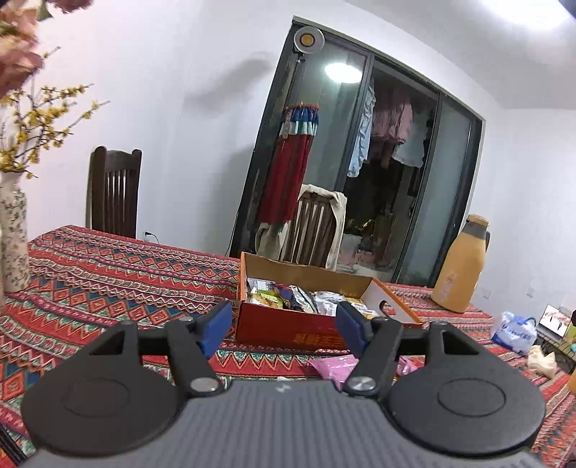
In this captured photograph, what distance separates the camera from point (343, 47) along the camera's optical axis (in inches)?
72.57

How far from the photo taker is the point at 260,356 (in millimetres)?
356

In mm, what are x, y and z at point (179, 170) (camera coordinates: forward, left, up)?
(1785, 746, 495)

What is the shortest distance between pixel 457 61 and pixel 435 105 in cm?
63.4

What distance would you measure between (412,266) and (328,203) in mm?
1456

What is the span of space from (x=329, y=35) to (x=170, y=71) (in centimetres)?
145.5

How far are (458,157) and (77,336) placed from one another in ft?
10.322

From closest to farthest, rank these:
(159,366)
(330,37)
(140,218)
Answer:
(159,366) < (140,218) < (330,37)

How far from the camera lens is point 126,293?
398mm

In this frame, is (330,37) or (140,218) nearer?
(140,218)

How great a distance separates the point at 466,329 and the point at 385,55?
230.2 cm

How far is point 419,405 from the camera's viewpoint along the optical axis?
0.153ft

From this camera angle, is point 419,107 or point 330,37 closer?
point 330,37

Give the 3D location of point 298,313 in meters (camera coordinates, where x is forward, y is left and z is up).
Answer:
(0.372, -0.022, -0.105)

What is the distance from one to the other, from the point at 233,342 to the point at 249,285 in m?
0.200

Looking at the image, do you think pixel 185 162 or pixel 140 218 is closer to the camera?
pixel 140 218

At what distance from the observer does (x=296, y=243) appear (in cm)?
177.7

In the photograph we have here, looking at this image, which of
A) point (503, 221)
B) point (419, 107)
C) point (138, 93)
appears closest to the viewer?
point (138, 93)

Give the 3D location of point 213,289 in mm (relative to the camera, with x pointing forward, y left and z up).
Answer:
(513, 138, -99)

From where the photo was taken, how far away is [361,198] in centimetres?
382.8

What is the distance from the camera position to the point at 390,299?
539 mm

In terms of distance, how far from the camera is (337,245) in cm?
182.6

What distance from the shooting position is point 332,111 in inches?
80.04
